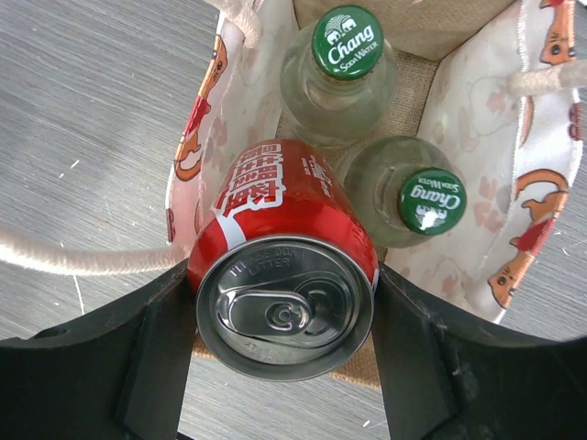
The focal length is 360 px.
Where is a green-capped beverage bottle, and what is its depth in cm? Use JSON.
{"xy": [339, 73], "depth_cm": 13.4}
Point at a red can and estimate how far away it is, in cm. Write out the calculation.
Location: (284, 268)
Edge pixels: (189, 279), (371, 242)
Apparent span = sqrt((371 - 189)^2 + (279 - 242)^2) = 186 px
Real span: about 6.2 cm
Depth = focal length * real span / apparent span = 360 * 6.2 / 186 = 12.0 cm
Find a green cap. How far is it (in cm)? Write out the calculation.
Location: (347, 38)
Edge pixels: (312, 43), (382, 43)
Apparent span = 382 - 312 = 70 px
Real span: about 2.6 cm
Depth = focal length * real span / apparent span = 360 * 2.6 / 70 = 13.4 cm
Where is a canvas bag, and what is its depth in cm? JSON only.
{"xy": [490, 72], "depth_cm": 19.0}
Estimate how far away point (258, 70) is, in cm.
20.6
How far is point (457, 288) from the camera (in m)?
0.197
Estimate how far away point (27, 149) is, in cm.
32.0
